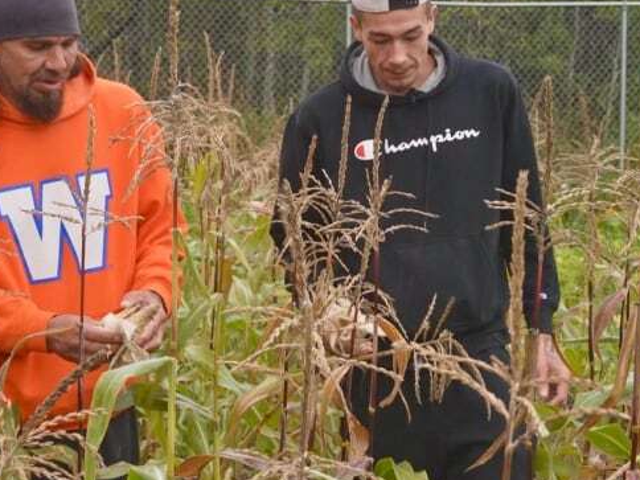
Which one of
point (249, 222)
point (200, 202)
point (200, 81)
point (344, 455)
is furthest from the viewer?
point (200, 81)

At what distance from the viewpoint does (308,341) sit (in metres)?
1.76

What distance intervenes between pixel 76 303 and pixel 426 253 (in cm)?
81

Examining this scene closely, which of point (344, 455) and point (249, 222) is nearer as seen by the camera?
point (344, 455)

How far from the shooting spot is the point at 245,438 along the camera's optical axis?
338 centimetres

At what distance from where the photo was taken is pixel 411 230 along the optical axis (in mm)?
3467

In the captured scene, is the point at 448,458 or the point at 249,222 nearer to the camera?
the point at 448,458

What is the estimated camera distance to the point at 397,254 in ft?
11.3

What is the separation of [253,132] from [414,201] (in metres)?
8.00

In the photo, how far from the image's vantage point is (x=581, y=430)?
9.30 ft

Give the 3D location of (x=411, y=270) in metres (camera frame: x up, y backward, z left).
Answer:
(-0.07, -3.42, -0.21)

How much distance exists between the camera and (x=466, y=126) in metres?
3.48

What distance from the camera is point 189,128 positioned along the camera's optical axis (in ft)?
8.09

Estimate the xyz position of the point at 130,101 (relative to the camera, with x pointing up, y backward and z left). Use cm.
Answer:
(32, -341, 44)

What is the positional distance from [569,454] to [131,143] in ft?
3.91

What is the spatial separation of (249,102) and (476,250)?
30.7 feet

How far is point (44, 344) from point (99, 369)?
0.22m

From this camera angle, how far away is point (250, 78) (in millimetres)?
12718

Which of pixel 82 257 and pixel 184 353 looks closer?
pixel 82 257

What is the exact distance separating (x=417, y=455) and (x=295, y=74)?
9.56 m

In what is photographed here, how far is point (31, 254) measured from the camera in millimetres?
3271

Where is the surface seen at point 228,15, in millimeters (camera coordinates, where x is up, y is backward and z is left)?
(1977, -12991, 808)

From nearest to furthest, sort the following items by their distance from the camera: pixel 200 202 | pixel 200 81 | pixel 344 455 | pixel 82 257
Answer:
pixel 82 257, pixel 344 455, pixel 200 202, pixel 200 81
